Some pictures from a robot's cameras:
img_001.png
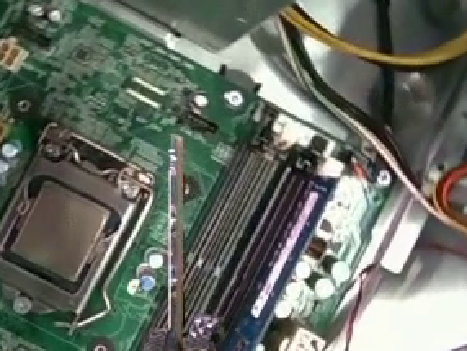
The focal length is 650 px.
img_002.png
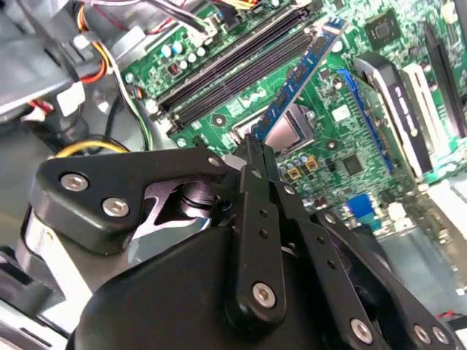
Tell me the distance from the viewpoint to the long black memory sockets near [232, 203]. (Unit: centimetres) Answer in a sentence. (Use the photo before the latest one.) The depth is 27.4 centimeters.
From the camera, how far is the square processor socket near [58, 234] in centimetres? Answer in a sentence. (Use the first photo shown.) The depth is 25.8 centimeters.
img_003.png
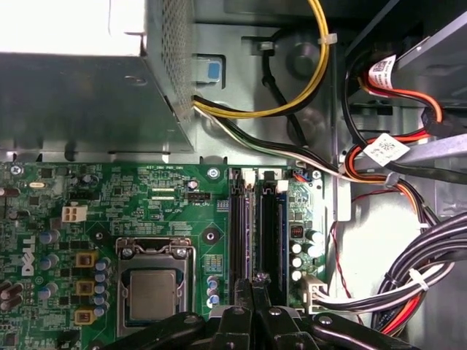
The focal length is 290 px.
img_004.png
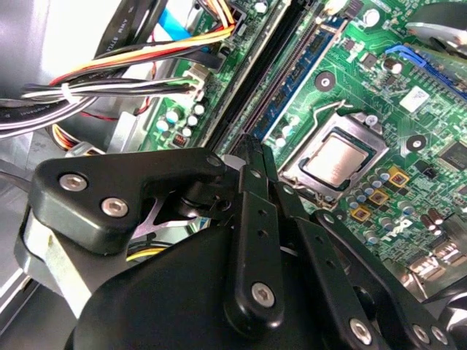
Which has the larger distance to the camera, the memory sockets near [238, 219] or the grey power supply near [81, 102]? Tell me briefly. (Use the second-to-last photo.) Looks like the memory sockets.
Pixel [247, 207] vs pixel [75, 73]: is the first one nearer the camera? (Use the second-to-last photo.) no
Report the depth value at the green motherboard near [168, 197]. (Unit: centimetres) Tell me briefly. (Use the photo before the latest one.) Around 19.9 centimeters.
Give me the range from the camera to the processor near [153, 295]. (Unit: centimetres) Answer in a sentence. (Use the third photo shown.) That's 18.9 centimeters.
